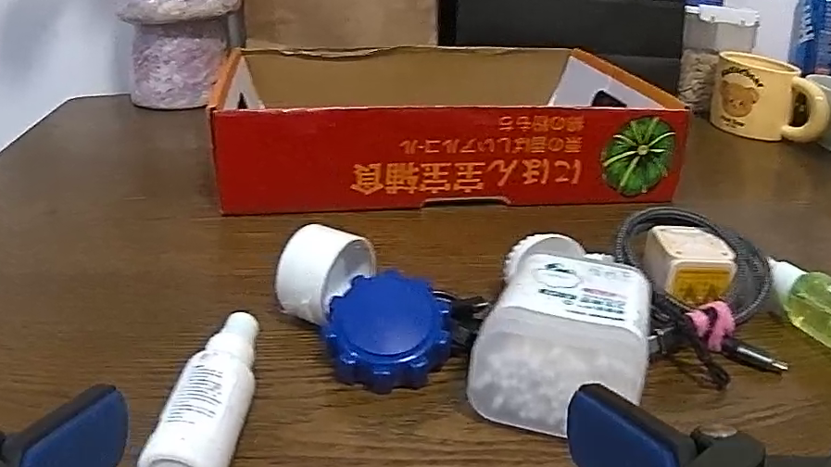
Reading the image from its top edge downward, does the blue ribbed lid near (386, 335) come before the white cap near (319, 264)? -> No
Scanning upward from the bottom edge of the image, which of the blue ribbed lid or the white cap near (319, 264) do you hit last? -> The white cap
